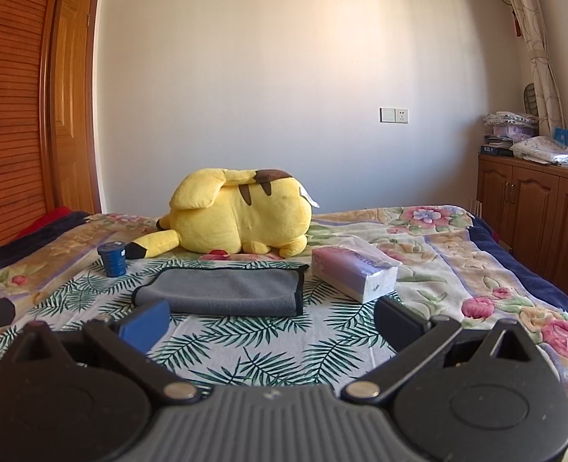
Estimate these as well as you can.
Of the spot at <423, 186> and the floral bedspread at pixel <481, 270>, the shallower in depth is the floral bedspread at pixel <481, 270>.
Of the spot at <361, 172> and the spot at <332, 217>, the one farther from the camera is the spot at <361, 172>.
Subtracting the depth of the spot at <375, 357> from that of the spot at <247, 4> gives 107.6 cm.
